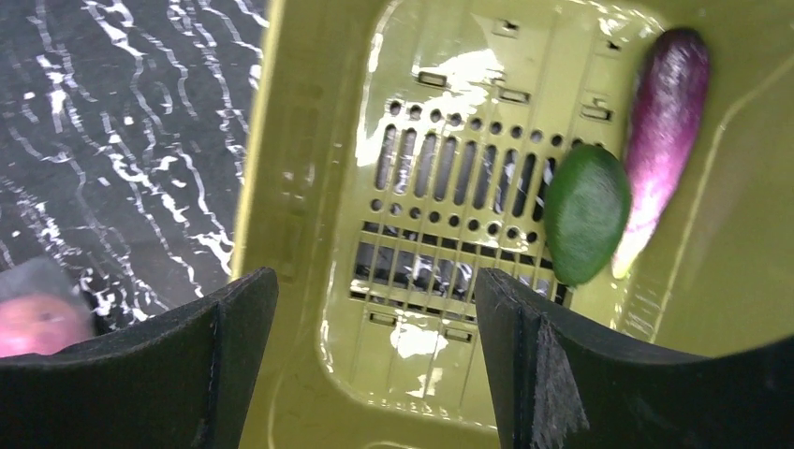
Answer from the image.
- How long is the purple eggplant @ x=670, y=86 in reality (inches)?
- Around 5.8 inches
